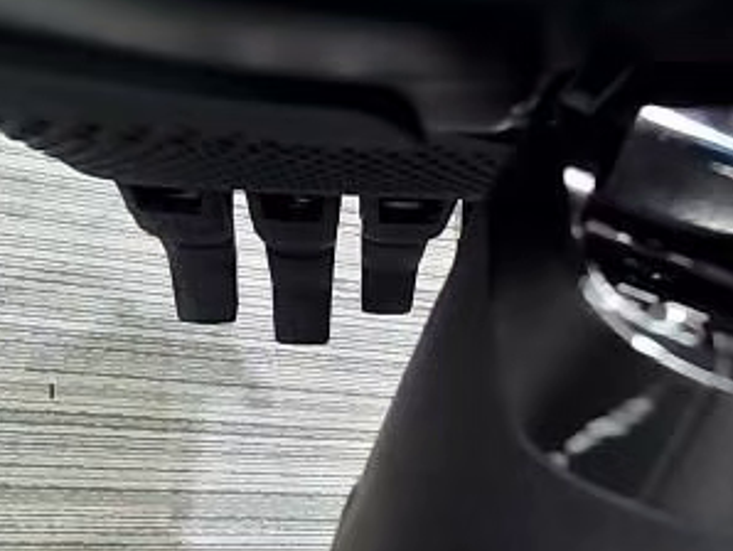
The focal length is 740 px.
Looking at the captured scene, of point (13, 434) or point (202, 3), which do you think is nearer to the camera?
point (202, 3)

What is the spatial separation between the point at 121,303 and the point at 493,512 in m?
0.569

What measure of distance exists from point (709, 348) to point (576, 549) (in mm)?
22

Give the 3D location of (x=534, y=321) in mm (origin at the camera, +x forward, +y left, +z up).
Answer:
(68, -16, -4)

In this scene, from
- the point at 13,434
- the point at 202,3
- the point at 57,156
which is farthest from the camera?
the point at 13,434

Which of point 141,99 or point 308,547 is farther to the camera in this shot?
point 308,547

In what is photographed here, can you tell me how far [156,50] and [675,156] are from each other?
0.149 feet

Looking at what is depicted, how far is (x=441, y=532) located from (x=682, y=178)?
0.043 m

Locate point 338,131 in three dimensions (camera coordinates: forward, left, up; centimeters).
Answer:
(7.1, 0.3, 1.3)

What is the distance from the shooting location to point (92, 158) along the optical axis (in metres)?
0.081

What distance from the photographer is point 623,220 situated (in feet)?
0.224

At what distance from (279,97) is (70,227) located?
58.5 cm

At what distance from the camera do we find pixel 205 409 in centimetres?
60.5

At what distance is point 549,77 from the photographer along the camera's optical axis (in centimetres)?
6.3

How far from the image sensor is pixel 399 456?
8.4 centimetres

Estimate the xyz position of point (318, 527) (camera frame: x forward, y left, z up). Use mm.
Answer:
(614, 40, -212)

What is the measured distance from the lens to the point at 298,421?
2.054 ft

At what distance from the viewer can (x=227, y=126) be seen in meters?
0.071

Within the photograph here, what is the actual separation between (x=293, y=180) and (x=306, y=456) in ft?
1.837

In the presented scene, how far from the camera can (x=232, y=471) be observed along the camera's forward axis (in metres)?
0.603

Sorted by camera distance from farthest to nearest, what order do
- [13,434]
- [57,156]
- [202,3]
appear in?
[13,434] → [57,156] → [202,3]

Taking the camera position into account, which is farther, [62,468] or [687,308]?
[62,468]

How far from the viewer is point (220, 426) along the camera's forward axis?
23.86 inches
